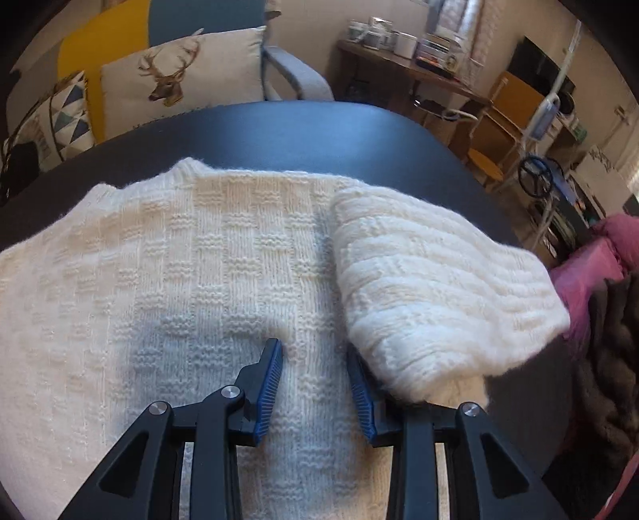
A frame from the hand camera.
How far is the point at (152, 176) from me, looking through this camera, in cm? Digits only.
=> 18.3
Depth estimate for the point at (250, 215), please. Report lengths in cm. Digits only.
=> 15.3
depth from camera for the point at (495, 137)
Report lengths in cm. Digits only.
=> 107.8
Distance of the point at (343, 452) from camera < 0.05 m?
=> No
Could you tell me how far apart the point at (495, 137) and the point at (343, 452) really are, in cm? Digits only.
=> 183.7
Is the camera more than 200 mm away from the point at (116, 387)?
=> No
